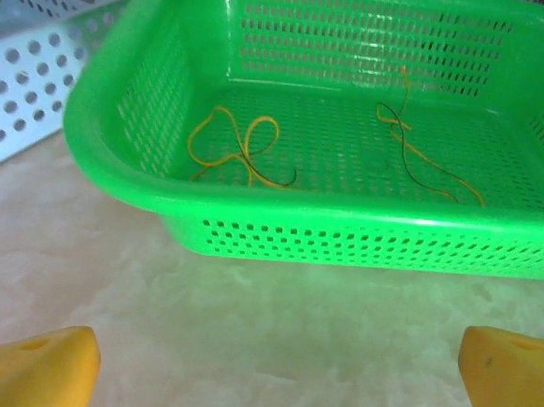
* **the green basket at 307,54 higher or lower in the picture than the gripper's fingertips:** higher
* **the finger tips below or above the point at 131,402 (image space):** above
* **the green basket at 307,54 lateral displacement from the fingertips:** 2.7 cm to the right
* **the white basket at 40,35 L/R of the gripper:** left
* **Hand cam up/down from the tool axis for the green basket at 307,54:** up
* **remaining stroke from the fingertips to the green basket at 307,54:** 29.6 cm
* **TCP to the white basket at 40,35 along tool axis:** 19.4 cm
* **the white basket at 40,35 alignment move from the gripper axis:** 15.5 cm to the left, 7.1 cm up
